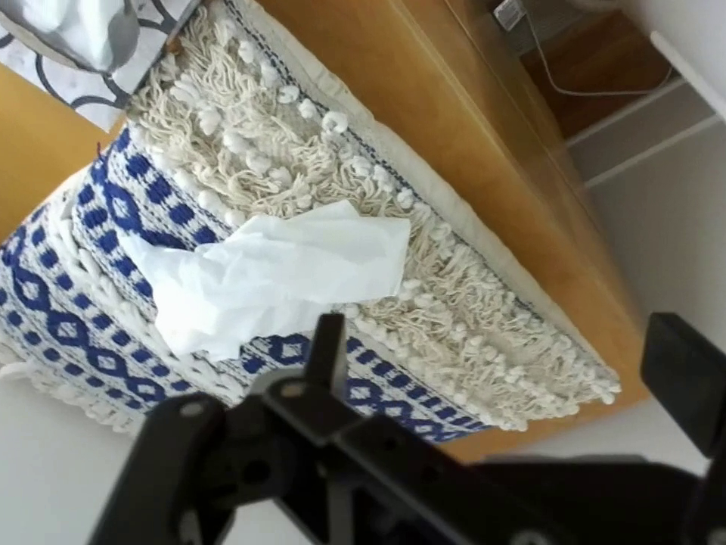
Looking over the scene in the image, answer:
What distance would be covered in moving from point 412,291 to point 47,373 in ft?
1.19

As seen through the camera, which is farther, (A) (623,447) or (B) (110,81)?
(A) (623,447)

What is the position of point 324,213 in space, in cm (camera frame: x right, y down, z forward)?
(-2.5, -3.9, 37.1)

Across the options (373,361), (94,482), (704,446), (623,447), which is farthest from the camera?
(623,447)

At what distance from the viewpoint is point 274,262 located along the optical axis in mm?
379

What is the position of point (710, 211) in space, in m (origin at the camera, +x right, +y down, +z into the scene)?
(0.580, -0.102, 0.902)

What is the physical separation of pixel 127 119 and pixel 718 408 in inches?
14.05

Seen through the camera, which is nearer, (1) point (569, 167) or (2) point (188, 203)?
(2) point (188, 203)

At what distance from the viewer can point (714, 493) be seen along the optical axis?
0.245 feet

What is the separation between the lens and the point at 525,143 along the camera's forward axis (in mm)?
634

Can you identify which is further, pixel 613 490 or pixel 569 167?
pixel 569 167

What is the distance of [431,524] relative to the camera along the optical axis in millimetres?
74

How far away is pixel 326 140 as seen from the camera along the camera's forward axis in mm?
362

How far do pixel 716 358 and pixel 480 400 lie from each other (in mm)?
389

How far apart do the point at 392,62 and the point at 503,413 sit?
325 mm

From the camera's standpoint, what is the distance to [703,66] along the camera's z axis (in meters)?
0.59

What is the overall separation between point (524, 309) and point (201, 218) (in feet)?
0.89

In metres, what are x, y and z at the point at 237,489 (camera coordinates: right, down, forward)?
(-0.025, 0.044, 0.113)

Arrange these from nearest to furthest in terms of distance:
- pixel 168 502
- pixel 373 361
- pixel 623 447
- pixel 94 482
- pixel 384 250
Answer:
1. pixel 168 502
2. pixel 384 250
3. pixel 373 361
4. pixel 94 482
5. pixel 623 447

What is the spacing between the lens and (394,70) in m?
0.43

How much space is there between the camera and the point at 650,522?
0.263 feet

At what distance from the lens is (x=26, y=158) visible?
52.3cm

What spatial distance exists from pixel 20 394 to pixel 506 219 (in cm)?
50.7
